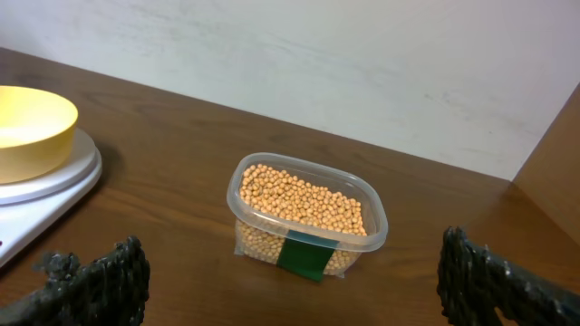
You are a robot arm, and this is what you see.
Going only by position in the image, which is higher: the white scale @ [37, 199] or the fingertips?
The white scale @ [37, 199].

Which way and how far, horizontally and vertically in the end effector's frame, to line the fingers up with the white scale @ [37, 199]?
Left: 22.7 centimetres, down: 7.0 centimetres.

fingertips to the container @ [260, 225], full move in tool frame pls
Left: 2.4 centimetres, down: 8.3 centimetres, forward: 13.4 centimetres.

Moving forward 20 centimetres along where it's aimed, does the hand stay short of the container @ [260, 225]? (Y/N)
N.

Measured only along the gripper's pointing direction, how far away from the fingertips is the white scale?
15.2 centimetres.

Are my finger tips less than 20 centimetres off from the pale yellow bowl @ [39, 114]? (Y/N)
N.

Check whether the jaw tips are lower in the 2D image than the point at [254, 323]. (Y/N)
N.

